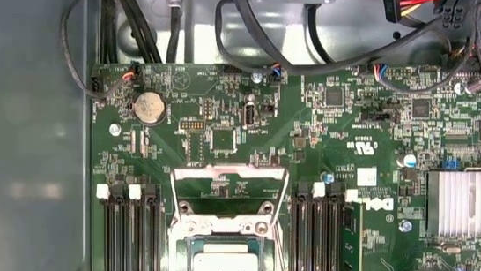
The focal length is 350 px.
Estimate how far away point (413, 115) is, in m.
0.23
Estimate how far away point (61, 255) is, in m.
0.20
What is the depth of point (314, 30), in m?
0.24
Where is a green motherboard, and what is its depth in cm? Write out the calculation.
Location: (357, 148)
Endpoints: (91, 211), (438, 220)
Size in pixels = sqrt((438 - 91)**2 + (220 - 211)**2) = 347 px
True size ~ 23.1 cm
Depth = focal length * true size / size in pixels = 350 * 23.1 / 347 = 23.3 cm
